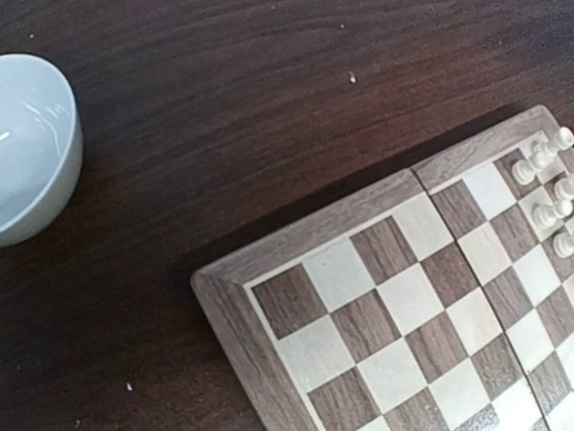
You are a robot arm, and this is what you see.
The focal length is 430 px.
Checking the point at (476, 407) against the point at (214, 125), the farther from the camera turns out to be the point at (214, 125).
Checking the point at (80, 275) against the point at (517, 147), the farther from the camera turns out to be the point at (517, 147).
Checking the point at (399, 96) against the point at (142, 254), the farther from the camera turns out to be the point at (399, 96).
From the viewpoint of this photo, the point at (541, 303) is 23.5 cm away.
